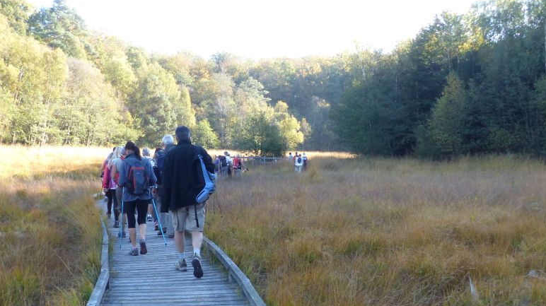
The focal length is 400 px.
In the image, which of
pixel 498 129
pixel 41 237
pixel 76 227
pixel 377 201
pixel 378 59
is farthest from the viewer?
pixel 378 59

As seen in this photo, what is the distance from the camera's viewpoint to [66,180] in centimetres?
1838

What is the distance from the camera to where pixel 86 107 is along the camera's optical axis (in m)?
45.9

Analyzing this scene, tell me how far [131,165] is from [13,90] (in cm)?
4150

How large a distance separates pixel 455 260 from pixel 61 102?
149 feet

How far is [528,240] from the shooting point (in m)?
7.07

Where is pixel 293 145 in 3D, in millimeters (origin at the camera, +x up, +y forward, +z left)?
(937, 57219, -2649)

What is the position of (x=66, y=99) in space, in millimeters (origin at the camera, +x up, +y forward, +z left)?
(6022, 43455, 23408)

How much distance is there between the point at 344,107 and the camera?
1606 inches

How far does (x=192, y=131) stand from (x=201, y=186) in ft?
183

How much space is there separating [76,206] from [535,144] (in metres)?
25.3

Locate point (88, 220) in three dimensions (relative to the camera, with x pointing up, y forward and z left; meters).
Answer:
(-1.56, 8.80, 4.27)

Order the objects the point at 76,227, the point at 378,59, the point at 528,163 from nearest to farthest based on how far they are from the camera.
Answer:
the point at 76,227 < the point at 528,163 < the point at 378,59

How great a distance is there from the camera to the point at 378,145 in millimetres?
36664

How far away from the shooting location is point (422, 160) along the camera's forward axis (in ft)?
99.2

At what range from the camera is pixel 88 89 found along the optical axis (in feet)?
155

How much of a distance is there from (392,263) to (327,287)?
160 centimetres

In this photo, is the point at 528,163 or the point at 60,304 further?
the point at 528,163

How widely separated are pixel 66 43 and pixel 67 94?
56.6ft

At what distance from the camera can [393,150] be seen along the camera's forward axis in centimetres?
3653

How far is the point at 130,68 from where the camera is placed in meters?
65.4

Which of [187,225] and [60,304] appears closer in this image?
[60,304]
